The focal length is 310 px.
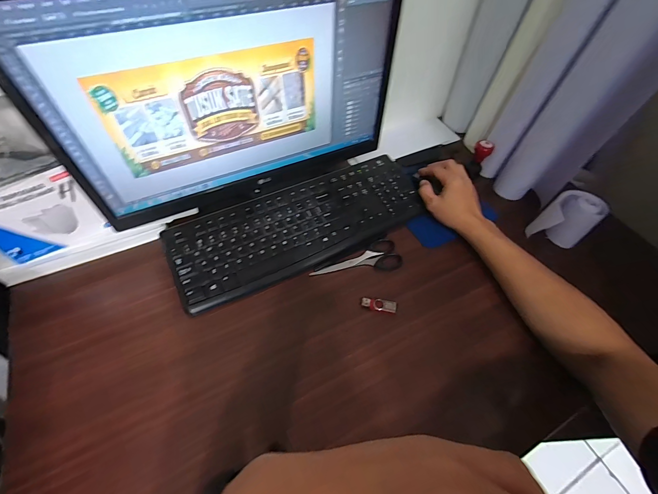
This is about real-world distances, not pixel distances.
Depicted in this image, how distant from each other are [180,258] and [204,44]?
28.7cm

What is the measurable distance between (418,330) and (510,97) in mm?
460

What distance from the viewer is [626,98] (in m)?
0.419

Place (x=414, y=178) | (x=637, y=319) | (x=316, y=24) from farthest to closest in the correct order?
1. (x=637, y=319)
2. (x=414, y=178)
3. (x=316, y=24)

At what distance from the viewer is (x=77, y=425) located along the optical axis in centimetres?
34.6

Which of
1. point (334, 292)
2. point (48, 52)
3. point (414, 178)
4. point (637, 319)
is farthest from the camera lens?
point (637, 319)

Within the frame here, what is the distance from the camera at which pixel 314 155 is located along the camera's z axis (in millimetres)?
503

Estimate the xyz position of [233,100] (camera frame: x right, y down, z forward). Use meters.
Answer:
(-0.118, -0.181, 0.377)

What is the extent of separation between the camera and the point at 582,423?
49.4 cm

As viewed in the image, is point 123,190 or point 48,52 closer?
point 48,52

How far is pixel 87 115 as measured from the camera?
0.322 meters

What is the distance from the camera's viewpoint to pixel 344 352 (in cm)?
44.3

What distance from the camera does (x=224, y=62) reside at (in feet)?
1.124

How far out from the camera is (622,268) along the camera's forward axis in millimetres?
947

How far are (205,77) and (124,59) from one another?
8.2 centimetres

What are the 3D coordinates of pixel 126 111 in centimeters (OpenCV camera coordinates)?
(-22.0, -14.7, 33.2)

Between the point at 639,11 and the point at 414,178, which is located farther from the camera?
the point at 414,178

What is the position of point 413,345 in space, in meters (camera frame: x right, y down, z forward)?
(0.123, 0.143, 0.446)

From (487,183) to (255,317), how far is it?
0.539 metres

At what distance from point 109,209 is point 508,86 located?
689 mm

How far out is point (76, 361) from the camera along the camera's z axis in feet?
1.262

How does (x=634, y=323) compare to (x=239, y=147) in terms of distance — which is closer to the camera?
(x=239, y=147)

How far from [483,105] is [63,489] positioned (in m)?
0.876
